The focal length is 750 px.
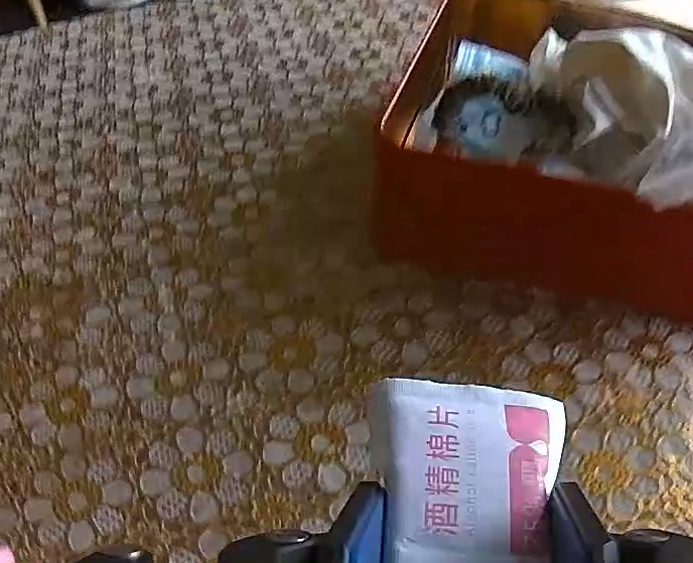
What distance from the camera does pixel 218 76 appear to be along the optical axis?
47.5 cm

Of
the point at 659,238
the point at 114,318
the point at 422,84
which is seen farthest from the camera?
the point at 422,84

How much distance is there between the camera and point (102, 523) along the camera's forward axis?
0.862 feet

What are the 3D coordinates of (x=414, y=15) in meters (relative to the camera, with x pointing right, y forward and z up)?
(0.046, 0.532, 0.196)

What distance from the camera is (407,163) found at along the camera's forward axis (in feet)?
1.035

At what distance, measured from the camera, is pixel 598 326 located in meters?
0.324

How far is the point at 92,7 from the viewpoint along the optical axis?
161.9 centimetres

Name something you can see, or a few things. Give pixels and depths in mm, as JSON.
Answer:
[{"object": "small white sachet", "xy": [468, 474], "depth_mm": 139}, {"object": "patterned round table", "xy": [71, 275], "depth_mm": 352}, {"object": "red box", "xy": [556, 245], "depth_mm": 319}]

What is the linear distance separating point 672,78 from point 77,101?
0.357 metres

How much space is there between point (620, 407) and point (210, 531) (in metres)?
0.171

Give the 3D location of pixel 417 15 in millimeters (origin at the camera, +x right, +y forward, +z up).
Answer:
(48, 532, 196)

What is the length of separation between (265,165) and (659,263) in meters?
0.212

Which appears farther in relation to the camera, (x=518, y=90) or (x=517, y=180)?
(x=518, y=90)

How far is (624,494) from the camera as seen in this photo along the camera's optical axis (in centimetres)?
26.5

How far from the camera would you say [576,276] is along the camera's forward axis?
0.327 m

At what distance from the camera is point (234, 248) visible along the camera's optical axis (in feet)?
1.188

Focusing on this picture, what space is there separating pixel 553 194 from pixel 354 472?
0.452 ft

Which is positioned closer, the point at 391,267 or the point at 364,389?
the point at 364,389
